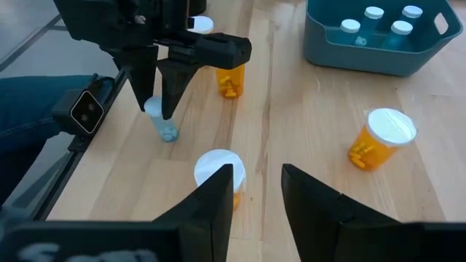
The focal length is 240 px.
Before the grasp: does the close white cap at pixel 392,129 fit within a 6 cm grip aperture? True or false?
true
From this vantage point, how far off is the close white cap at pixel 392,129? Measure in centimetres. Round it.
23 cm
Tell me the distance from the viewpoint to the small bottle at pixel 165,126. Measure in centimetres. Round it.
28 cm
